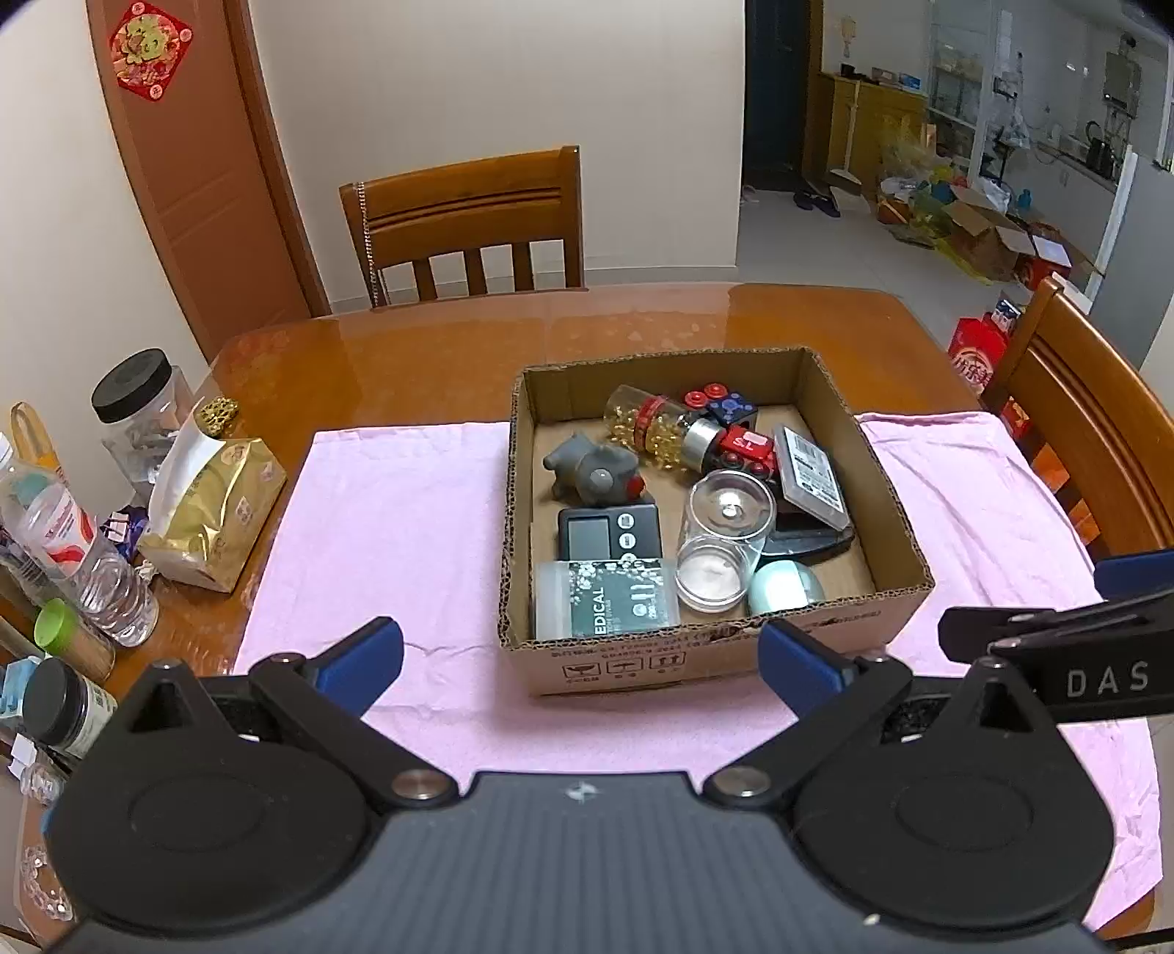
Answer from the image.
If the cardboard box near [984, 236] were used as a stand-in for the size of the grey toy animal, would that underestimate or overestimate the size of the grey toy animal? Overestimate
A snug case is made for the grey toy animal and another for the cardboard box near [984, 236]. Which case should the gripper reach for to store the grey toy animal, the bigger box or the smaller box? The smaller box
